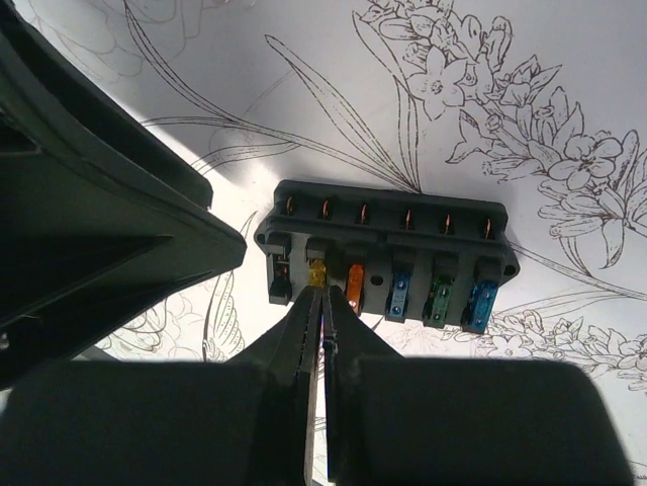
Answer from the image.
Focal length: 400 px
depth from camera for the spot at (382,45)
Use cm. Estimated at 13.8 cm.
What is the distance between the camera and the spot at (421,62), in cm? 13.8 cm, roughly.
Which object, the spot at (519,41) or the spot at (483,239), has more distance to the camera? That's the spot at (483,239).
What's the camera depth reading for the spot at (417,284), in cm? That's 15.8 cm.
Checking: how far is the spot at (407,129) from my camera right now, in cm? Approximately 15.1 cm.
How distant is the spot at (519,41) from the spot at (536,198), in cm? My estimate is 5.8 cm.
